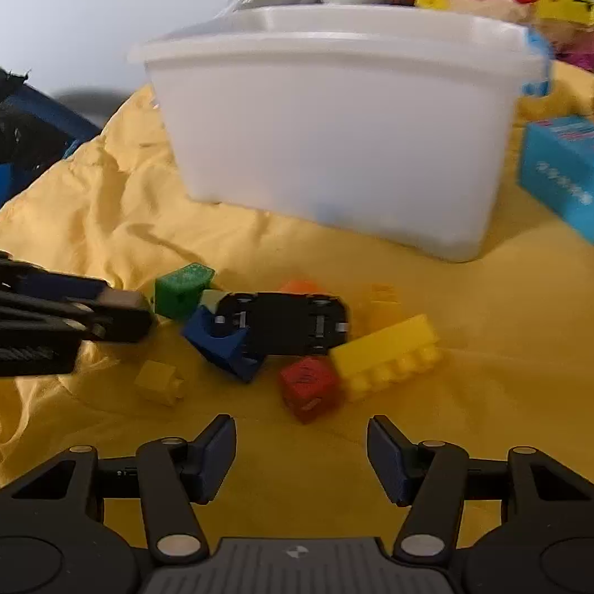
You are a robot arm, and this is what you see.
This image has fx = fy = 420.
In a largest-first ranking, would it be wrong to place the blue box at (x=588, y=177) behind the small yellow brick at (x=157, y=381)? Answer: yes
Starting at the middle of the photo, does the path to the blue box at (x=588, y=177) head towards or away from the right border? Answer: towards
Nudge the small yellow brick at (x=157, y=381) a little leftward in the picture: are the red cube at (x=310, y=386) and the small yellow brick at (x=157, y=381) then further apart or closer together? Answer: further apart
